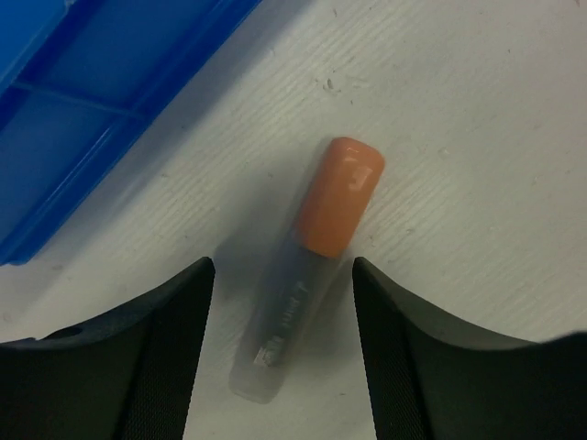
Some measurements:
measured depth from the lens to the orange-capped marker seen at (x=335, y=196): 0.14 m
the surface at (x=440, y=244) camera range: 0.15 m
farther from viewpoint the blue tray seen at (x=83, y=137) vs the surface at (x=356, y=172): the surface at (x=356, y=172)
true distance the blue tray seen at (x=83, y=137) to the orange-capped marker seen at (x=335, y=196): 0.09 m
